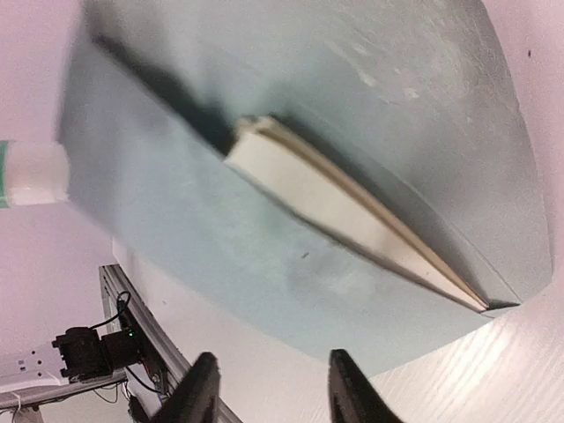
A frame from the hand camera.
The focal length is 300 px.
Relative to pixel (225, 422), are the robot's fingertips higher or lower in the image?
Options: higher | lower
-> higher
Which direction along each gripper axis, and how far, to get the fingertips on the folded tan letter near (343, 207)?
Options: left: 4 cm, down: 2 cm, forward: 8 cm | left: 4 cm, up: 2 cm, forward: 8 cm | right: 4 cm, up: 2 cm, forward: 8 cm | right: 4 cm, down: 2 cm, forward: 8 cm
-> right: 4 cm, up: 2 cm, forward: 8 cm
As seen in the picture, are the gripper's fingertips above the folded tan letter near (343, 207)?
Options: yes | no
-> no
